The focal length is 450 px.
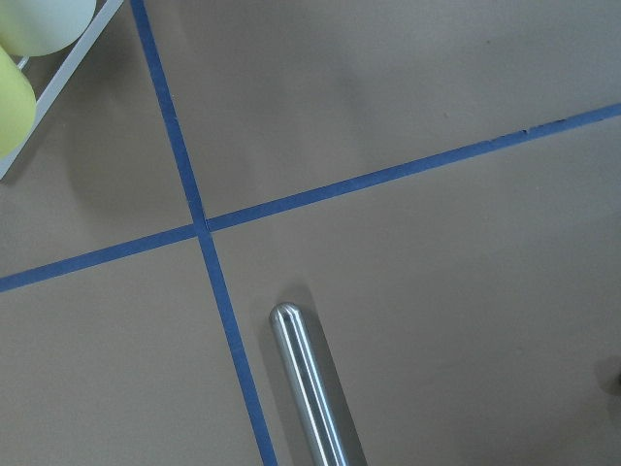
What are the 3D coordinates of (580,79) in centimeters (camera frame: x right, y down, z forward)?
(22.1, -12.8, 36.8)

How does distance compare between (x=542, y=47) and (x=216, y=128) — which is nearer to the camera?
(x=216, y=128)

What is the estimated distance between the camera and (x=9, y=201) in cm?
32.0

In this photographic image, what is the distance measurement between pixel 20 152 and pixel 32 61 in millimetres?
66

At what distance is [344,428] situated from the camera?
1.086ft

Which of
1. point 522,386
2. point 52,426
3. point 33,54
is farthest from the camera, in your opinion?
point 522,386

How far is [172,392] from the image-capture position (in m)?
0.322

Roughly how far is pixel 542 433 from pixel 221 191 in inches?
12.05

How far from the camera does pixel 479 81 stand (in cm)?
36.0

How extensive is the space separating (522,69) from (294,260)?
9.45 inches

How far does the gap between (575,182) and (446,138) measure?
11.2cm

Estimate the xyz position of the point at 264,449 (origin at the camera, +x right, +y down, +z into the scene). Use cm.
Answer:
(-3.4, 15.4, 32.6)

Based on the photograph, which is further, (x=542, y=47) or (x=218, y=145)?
(x=542, y=47)

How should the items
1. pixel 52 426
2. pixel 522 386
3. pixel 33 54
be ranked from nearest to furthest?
pixel 33 54
pixel 52 426
pixel 522 386

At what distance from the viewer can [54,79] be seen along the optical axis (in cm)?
31.8

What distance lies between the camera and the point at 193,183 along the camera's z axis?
33.3 centimetres

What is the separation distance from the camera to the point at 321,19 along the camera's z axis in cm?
35.1

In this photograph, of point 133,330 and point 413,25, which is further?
point 413,25

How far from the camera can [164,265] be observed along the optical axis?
0.327 m

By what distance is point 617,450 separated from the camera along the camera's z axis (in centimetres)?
35.0

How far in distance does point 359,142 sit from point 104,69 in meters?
0.197

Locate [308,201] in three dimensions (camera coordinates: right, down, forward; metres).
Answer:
(-0.002, -0.026, 0.341)

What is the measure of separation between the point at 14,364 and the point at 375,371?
0.842 feet
